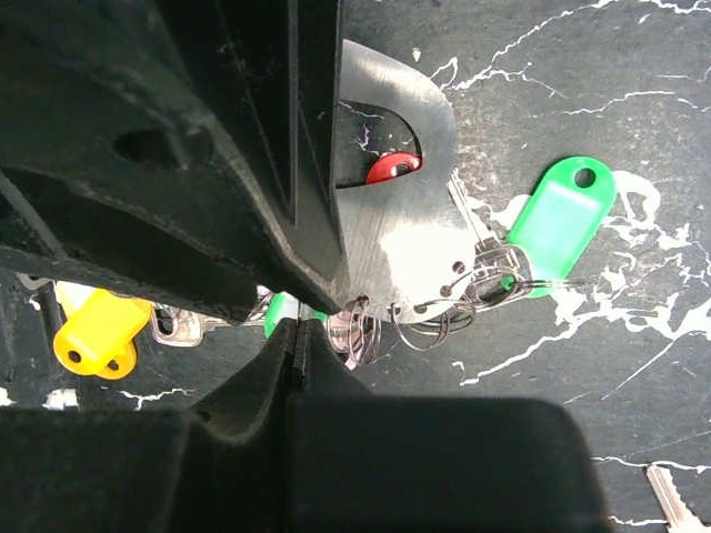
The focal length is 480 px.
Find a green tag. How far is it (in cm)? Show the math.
Location: (570, 204)
Endpoints: (531, 266), (597, 161)
Size in the image = sqrt((597 - 531)^2 + (266 - 161)^2) = 124 px
Real size ≈ 3.8 cm
Distance from the camera = focal length * real size / size in the image = 480 * 3.8 / 124 = 14.7 cm
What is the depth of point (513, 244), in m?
0.16
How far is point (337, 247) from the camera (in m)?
0.11
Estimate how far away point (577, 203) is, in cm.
15.3
